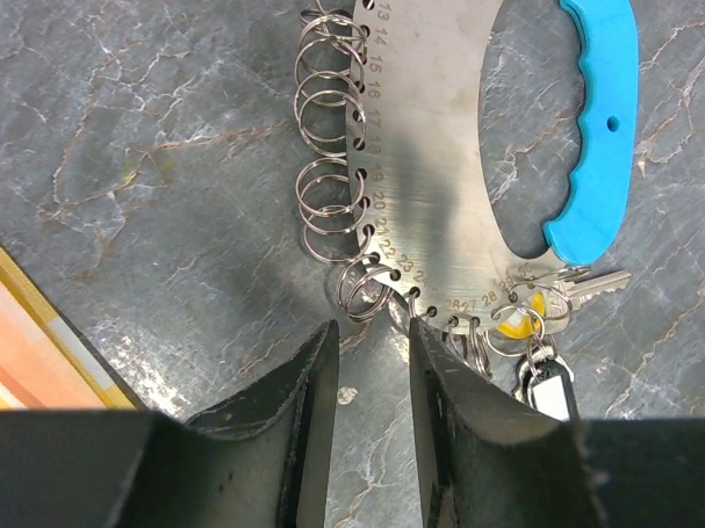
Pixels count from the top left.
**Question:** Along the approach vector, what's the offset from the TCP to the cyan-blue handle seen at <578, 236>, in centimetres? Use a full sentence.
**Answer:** The cyan-blue handle seen at <578, 236> lies ahead of the gripper tips, along the gripper axis, by 4.7 centimetres.

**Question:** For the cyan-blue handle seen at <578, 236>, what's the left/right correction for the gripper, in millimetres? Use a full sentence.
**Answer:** Taken left-right from the claw, the cyan-blue handle seen at <578, 236> is located 82 millimetres right.

